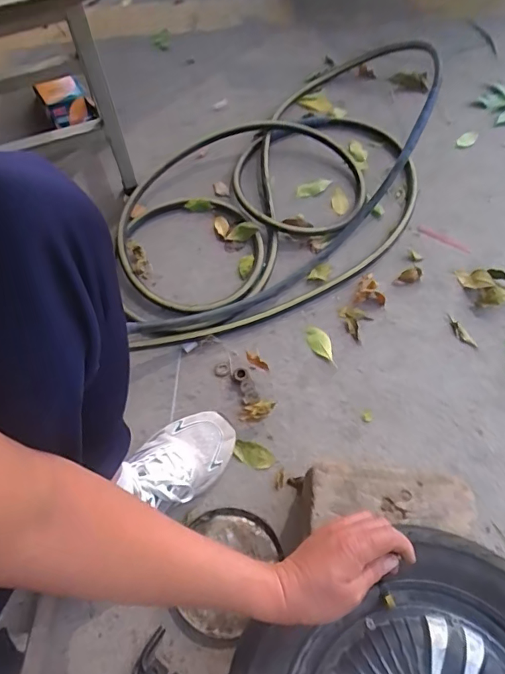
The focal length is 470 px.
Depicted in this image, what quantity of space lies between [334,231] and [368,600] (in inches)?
23.25

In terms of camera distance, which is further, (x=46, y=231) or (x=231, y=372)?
(x=231, y=372)

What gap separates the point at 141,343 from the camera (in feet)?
2.315

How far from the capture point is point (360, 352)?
0.755 metres

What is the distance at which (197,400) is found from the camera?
716 mm

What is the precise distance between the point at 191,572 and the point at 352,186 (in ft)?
2.500

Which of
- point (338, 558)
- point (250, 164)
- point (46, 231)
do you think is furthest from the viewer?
point (250, 164)

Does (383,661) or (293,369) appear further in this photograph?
(293,369)

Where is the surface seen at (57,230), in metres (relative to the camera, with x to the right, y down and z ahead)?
(-0.113, -0.061, 0.272)

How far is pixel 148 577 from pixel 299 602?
0.135 m

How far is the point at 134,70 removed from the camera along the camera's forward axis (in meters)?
1.044

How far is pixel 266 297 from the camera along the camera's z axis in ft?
2.564

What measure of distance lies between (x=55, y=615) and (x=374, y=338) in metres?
0.586

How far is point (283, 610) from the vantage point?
40.1 centimetres

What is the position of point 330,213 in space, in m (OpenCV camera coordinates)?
(0.144, -0.229, 0.873)

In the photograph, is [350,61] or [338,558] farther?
[350,61]

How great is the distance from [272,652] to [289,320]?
1.532 feet

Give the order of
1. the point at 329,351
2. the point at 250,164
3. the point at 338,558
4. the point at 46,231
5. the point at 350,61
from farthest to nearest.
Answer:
1. the point at 350,61
2. the point at 250,164
3. the point at 329,351
4. the point at 338,558
5. the point at 46,231

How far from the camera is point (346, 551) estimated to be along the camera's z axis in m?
0.414

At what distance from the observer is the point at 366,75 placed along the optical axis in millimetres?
1055

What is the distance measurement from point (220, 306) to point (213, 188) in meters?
0.274

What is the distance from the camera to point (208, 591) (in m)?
0.379

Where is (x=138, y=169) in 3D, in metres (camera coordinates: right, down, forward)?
(-0.214, -0.313, 0.883)
